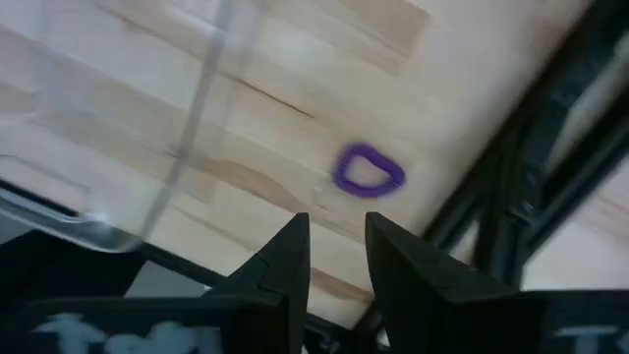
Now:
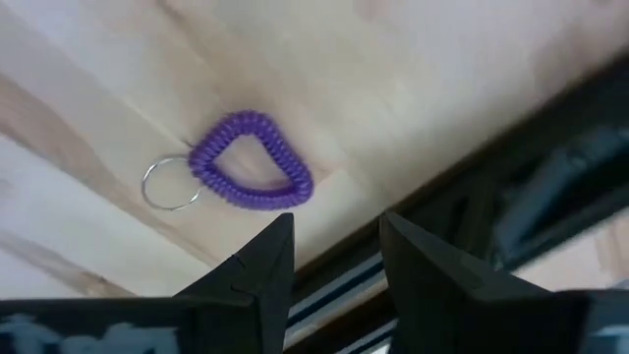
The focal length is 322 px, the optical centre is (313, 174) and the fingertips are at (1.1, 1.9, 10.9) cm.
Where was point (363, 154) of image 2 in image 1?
[430, 146]
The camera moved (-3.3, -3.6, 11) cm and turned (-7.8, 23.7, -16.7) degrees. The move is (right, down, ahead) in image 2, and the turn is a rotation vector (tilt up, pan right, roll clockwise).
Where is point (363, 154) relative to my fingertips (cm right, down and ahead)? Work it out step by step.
Same point in image 1: (430, 146)
Lens distortion: small
Corrected for the turn = (430, 146) rotated by (7.8, -23.7, 16.7) degrees = (303, 119)
Shift in x = 303 - 363 = -60 px
Pixels from centre = 303 - 313 = -10 px
Depth = (focal length * move right - pixels from centre * move ahead) / shift = (322 * (-3.3) - (-10) * 11) / (-60) = (-1062.6 - (-110)) / (-60) = -952.6 / (-60) = 15.9 cm
Right of the camera = (x - centre x) * depth / focal length = (363 - 313) * 15.9 / 322 = 2.5 cm
Down from the camera = (y - centre y) * depth / focal length = (154 - 174) * 15.9 / 322 = -1.0 cm
Offset = (right, down, depth) - fingertips = (2.5, -1.0, 15.9) - (1.1, 1.9, 10.9) = (1.4, -2.9, 5.0) cm
Is that point where the fingertips would close? no
